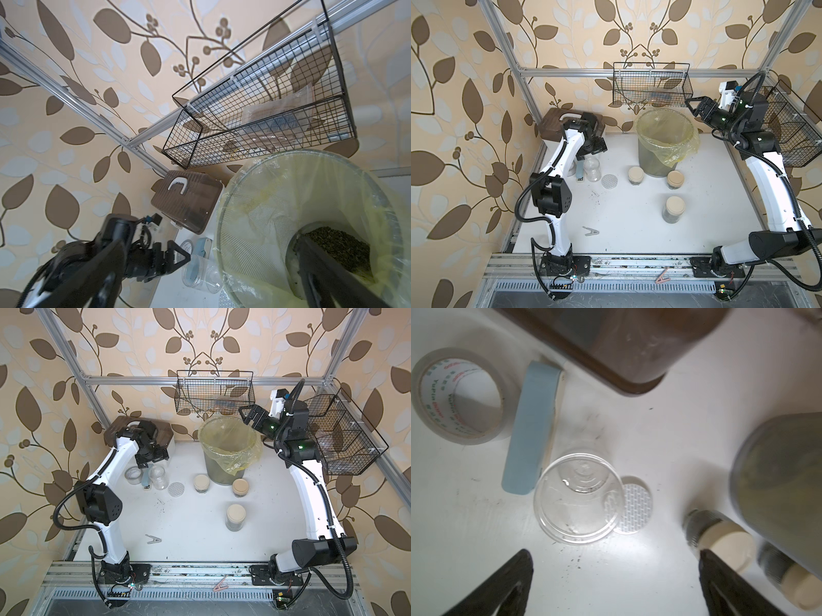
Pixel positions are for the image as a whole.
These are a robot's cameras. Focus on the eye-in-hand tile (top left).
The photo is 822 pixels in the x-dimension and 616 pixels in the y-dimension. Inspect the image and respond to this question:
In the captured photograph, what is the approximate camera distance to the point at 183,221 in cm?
58.6

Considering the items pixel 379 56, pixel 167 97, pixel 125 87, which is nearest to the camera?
pixel 379 56

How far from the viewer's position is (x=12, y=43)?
0.620 metres

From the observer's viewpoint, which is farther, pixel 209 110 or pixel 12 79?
pixel 12 79

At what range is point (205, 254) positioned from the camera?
681 millimetres

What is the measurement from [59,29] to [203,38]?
1.446 ft

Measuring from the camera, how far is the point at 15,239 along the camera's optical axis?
59.2 cm

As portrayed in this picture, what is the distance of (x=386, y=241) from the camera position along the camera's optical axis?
19.0 cm

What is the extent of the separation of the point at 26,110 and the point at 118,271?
868 millimetres

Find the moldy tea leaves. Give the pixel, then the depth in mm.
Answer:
(338,245), 408 mm

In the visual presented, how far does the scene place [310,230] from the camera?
467 mm

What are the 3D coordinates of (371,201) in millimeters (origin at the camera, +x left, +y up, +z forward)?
(-214, -57, 217)

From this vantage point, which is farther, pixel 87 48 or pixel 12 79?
pixel 12 79

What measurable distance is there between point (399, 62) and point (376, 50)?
0.045 meters

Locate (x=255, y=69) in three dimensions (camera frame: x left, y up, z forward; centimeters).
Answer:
(-10.3, 16.2, 34.8)

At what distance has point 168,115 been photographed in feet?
1.968

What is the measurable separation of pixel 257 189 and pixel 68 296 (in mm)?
389

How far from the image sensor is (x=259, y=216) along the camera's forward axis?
1.345 feet
